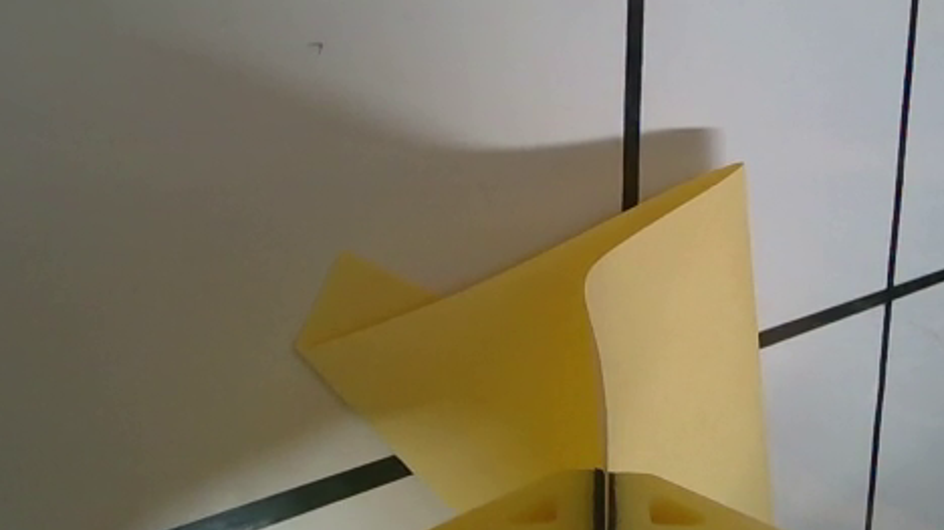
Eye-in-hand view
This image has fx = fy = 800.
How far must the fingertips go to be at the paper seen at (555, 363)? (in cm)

My estimate: 3.0 cm.

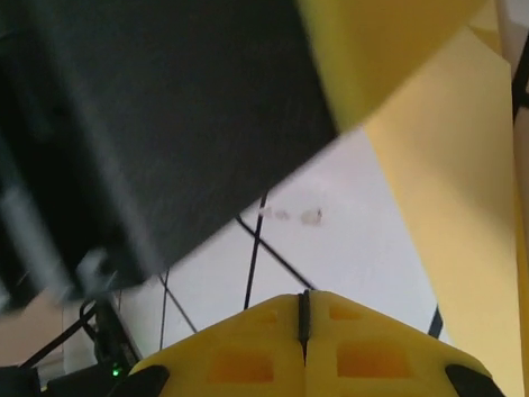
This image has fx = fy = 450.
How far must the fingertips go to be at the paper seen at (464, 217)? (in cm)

My estimate: 6.2 cm.

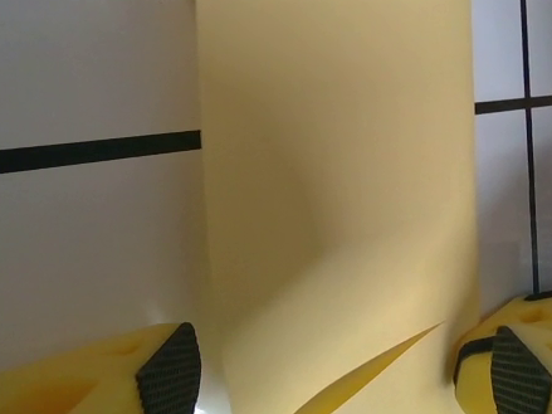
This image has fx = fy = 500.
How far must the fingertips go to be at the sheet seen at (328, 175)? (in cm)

My estimate: 4.2 cm.

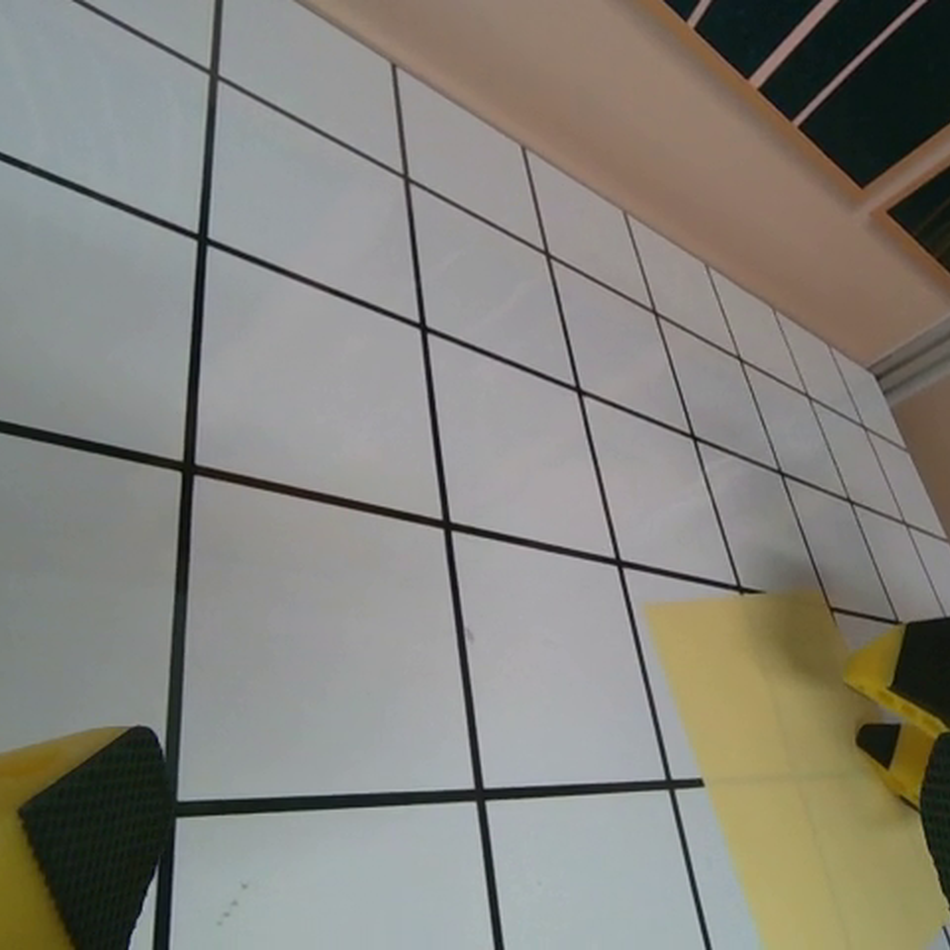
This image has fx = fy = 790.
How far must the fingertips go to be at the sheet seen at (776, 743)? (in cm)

My estimate: 33.0 cm.

